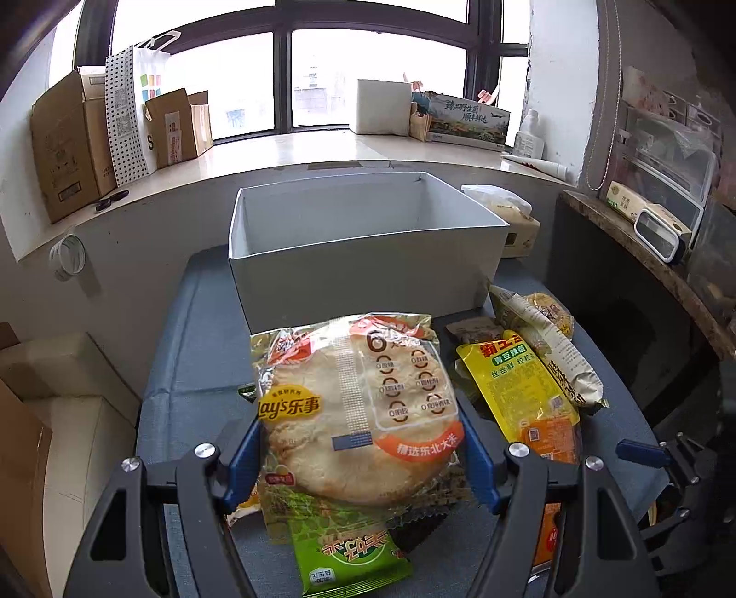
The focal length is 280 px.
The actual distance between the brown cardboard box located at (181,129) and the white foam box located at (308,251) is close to 67.7 centimeters.
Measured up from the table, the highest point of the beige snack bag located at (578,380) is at 6.0 centimeters.
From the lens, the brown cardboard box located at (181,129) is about 49.8 centimeters away.
